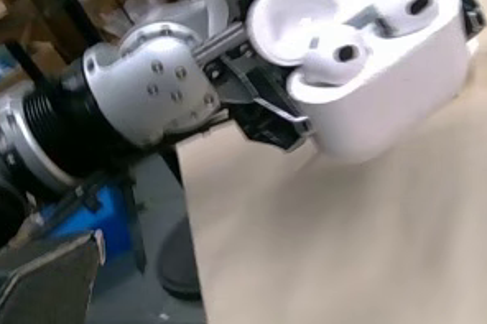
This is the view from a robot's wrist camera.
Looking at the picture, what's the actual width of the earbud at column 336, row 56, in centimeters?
approximately 1.5cm
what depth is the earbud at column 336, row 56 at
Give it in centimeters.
approximately 17.6cm
